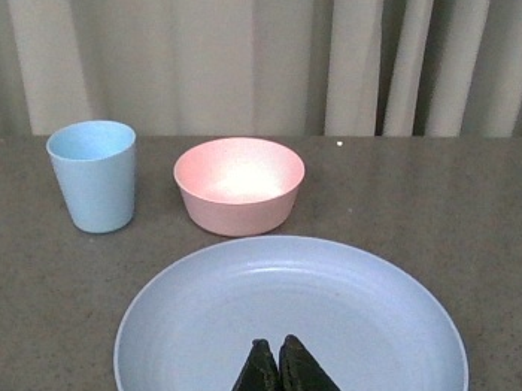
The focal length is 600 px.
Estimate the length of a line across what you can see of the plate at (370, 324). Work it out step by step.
True size ≈ 22.5 cm
Opposite edges: (114, 355), (464, 352)
Size in the image = √((464 − 114)² + (355 − 352)²) = 350 px
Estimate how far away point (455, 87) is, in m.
0.67
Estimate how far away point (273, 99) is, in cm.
70.1
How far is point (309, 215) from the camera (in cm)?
57.1
